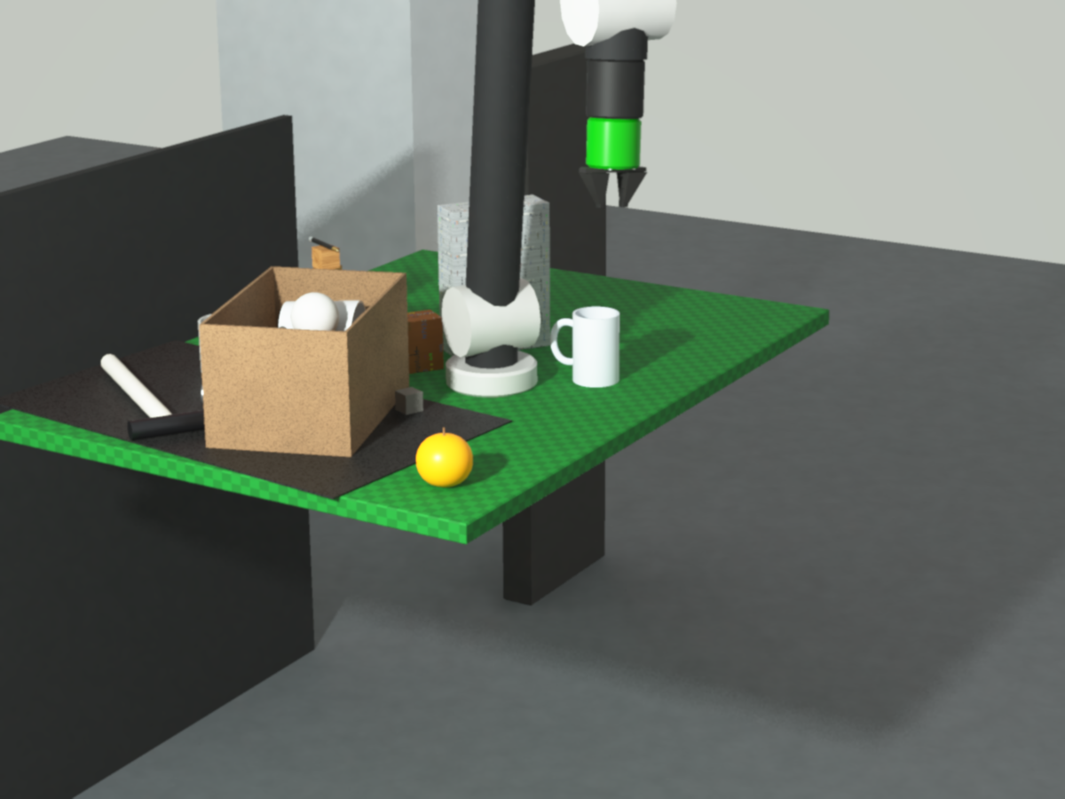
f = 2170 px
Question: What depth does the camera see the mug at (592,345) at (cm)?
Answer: The camera is 311 cm from the mug at (592,345).

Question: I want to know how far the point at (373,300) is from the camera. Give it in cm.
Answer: The camera is 309 cm from the point at (373,300).

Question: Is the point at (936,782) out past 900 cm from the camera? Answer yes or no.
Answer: No

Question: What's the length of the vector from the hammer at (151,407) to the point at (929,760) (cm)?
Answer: That's roughly 164 cm.

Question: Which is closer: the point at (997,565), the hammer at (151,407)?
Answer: the hammer at (151,407)

